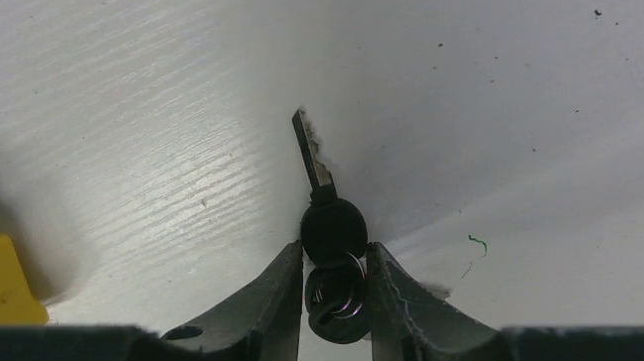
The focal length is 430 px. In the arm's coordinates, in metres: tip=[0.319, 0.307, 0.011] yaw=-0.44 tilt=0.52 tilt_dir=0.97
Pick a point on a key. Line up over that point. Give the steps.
Key: at (333, 227)
Going straight down, the gripper lands at: (334, 250)
Offset right in the image ~ 0.000 m
Offset up in the image ~ 0.010 m
Image right, in the arm's axes = (cos(yaw), sin(yaw)) = (cos(-0.44), sin(-0.44)) = (0.905, -0.426)
Image up, in the arm's axes = (-sin(yaw), cos(yaw)) = (0.426, 0.905)
Move = offset right * image right + offset up * image up = 0.000 * (0.905, -0.426) + 0.010 * (0.426, 0.905) = (0.004, 0.009) m
New position = tip + move = (0.319, 0.307) + (0.004, 0.009) = (0.323, 0.316) m
Distance to move = sqrt(0.004**2 + 0.009**2) = 0.010 m
Already lined up (within 0.02 m)? 0.010 < 0.02, so yes
